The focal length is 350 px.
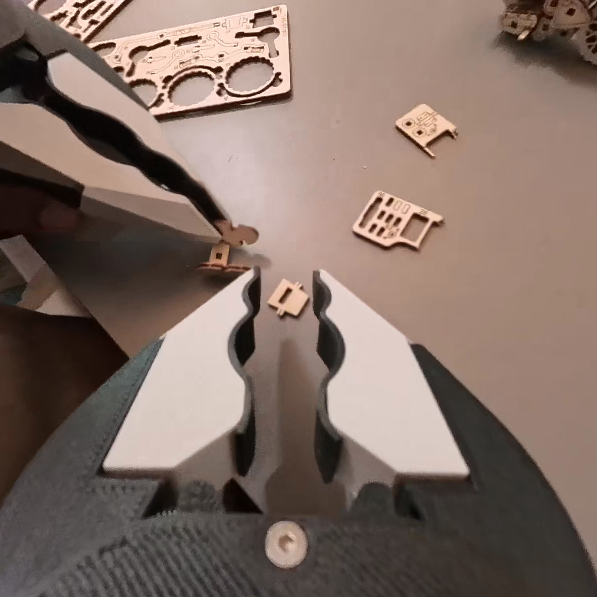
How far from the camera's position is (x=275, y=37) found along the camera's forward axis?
0.253 metres

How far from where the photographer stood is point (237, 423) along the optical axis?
7.1 cm

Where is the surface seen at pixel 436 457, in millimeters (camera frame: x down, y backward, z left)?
(30, -66, -26)

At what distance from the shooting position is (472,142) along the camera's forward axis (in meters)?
0.198

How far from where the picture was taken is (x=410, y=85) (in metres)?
0.219

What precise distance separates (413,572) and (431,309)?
0.133 m

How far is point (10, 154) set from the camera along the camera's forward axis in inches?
4.94

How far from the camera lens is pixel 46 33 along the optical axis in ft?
0.507

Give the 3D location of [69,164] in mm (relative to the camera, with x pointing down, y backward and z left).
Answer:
(-53, -137, 91)

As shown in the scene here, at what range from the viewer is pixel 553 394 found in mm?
148

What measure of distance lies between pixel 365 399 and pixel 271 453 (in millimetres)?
92

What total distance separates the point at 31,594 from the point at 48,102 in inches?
6.99

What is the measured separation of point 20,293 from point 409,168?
119.6 centimetres

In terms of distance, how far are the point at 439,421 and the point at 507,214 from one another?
0.147m

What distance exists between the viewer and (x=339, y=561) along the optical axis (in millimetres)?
48

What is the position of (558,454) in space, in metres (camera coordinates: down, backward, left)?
(0.061, -0.140, -0.102)

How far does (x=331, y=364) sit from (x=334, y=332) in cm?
1.5

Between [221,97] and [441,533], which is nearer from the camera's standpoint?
[441,533]

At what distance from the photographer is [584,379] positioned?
0.148 meters

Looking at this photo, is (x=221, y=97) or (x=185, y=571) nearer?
(x=185, y=571)
